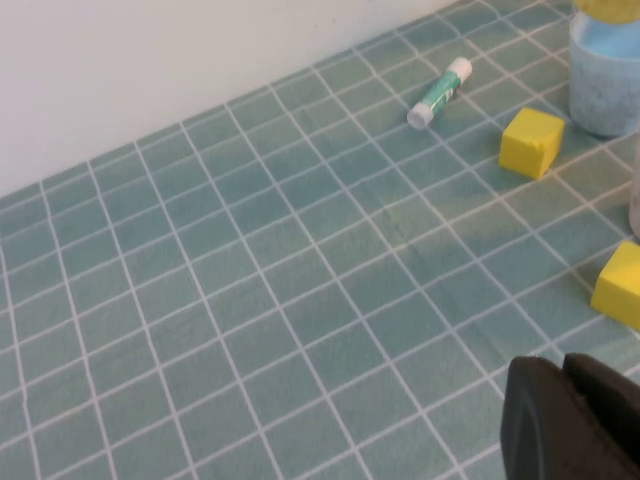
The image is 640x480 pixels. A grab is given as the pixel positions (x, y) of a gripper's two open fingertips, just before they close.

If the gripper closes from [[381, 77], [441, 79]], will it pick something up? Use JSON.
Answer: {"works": false, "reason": "misses"}

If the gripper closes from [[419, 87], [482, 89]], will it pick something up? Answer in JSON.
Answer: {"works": true}

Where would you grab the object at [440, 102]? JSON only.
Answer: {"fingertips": [[425, 90], [461, 103]]}

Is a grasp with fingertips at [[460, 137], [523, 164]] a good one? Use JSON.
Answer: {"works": false, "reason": "finger_hits_object"}

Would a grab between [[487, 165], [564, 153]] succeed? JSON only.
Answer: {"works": false, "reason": "blocked"}

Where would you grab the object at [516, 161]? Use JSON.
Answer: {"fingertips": [[497, 142], [565, 165]]}

